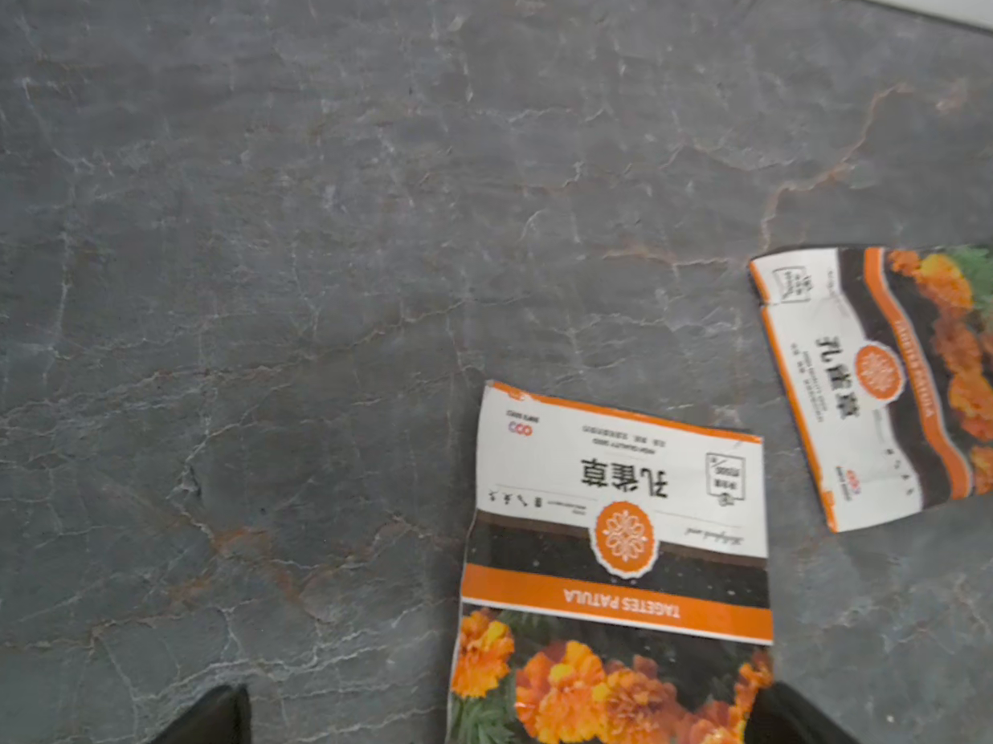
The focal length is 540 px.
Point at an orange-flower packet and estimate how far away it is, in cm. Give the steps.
Position in the image: (948, 388)
Endpoints: (915, 251), (973, 494)
Apparent size = √((973 − 915)² + (494 − 251)²) = 250 px
True size ≈ 11.0 cm
Depth = focal length × true size ÷ apparent size = 540 × 11.0 ÷ 250 = 23.8 cm
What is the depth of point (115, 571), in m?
0.16
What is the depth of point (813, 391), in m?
0.22
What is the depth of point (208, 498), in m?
0.17
